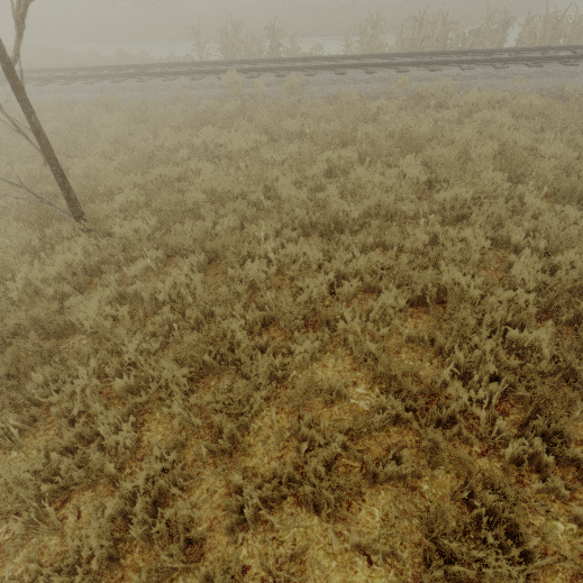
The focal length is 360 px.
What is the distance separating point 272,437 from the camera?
10.5 feet

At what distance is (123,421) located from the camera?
356 centimetres

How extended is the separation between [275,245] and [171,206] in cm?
210

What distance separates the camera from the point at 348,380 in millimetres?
3880

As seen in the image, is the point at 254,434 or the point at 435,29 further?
the point at 435,29

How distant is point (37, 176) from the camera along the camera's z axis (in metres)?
7.76

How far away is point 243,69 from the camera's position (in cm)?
1282

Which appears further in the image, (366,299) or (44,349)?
(366,299)

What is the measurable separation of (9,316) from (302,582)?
445 centimetres

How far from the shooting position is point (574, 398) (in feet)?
10.1

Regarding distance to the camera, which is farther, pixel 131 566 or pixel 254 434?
pixel 254 434

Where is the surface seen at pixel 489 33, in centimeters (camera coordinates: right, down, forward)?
(866, -1122, 1616)

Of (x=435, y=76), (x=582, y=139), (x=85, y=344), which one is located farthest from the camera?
(x=435, y=76)

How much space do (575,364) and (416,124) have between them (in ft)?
25.3

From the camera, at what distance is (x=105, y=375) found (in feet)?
12.6

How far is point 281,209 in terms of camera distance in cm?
702

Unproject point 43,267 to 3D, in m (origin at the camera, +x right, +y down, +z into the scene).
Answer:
(-3.42, -0.31, 5.07)

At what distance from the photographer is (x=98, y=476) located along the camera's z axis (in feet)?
10.2

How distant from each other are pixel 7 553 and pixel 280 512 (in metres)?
2.20

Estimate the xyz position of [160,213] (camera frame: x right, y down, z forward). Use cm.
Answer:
(-225, -131, 632)

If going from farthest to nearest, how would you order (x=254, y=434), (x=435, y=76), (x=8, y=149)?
(x=435, y=76), (x=8, y=149), (x=254, y=434)

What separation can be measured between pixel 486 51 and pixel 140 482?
16080 mm
